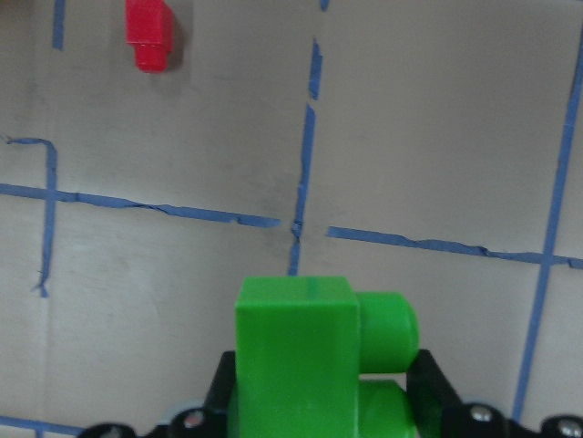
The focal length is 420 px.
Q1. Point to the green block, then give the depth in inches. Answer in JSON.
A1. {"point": [310, 365], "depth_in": 5.0}

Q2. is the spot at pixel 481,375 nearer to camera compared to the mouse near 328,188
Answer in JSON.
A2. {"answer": null}

